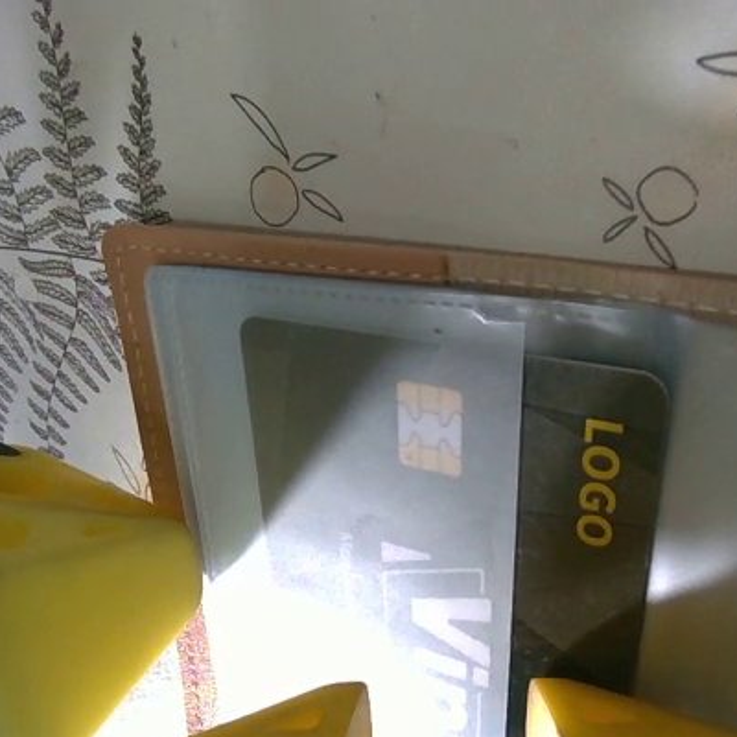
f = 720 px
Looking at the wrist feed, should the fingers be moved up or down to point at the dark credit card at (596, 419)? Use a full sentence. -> To point straight at the dark credit card at (596, 419), the robot's hand shifts in its camera picture up.
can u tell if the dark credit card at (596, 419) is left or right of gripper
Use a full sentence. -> Relative to the gripper, the dark credit card at (596, 419) is on the right.
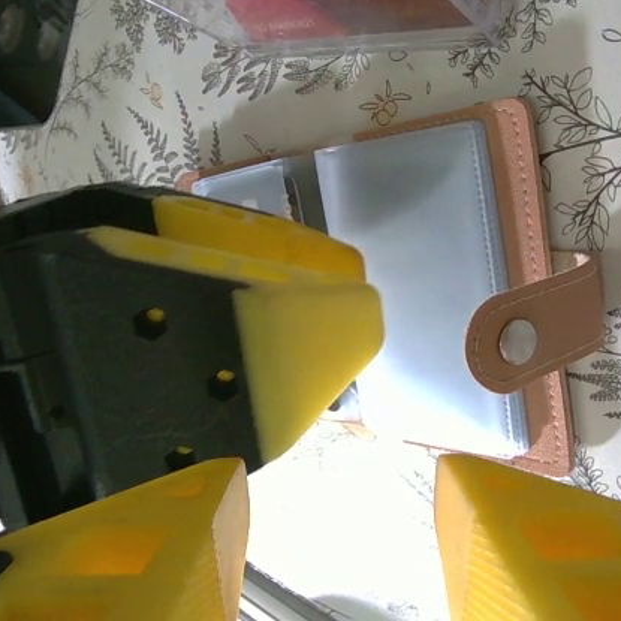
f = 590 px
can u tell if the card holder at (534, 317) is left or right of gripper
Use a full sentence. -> Relative to the gripper, the card holder at (534, 317) is on the right.
